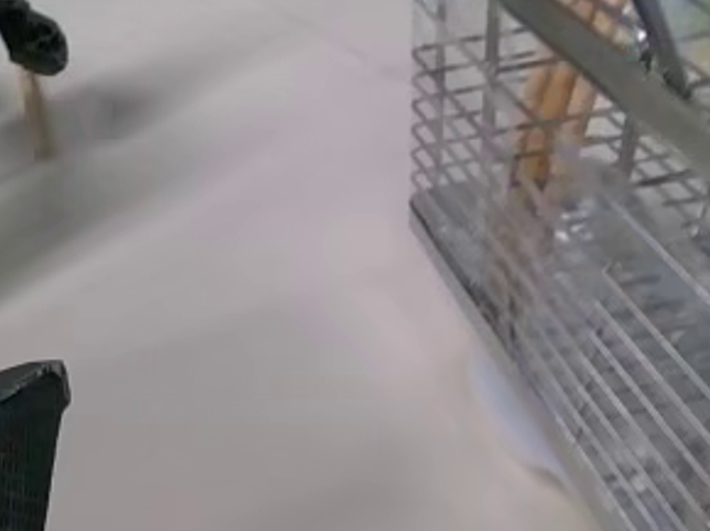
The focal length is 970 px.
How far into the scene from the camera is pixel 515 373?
12.99 inches

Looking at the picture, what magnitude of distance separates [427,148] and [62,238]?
165 mm

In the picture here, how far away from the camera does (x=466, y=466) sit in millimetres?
311

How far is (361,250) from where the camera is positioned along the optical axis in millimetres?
407

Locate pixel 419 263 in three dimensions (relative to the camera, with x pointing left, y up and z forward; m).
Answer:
(-0.025, 0.001, 0.399)

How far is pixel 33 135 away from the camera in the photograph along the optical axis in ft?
1.603

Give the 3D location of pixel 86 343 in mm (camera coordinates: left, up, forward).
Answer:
(103, -30, 362)

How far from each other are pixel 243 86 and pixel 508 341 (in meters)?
0.252

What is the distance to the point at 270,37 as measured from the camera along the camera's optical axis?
22.60 inches

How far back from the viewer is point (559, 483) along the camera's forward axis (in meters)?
0.305

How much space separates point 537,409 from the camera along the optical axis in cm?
31.9

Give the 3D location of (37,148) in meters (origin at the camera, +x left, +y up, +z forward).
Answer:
(0.160, 0.059, 0.479)

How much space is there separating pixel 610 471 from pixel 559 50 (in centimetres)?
12.5

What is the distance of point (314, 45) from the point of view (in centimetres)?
56.6

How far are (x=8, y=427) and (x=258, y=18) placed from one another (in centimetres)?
54.1

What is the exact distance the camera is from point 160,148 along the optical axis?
479 mm

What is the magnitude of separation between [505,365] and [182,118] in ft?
0.794
